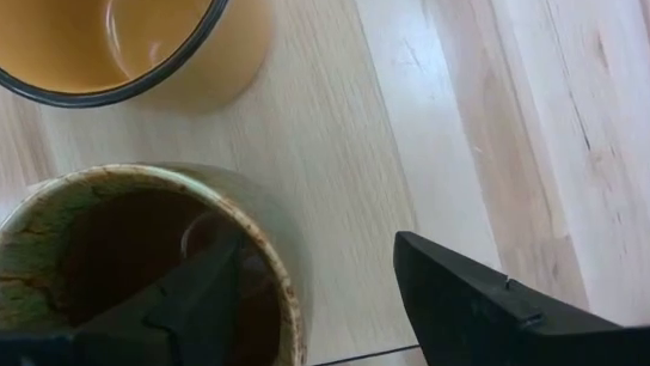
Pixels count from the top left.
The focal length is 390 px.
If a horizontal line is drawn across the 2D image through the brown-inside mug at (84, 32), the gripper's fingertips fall below it.
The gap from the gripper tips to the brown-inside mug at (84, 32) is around 17.2cm.
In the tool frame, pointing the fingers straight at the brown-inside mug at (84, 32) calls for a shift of 11.3cm left and 5.6cm up.
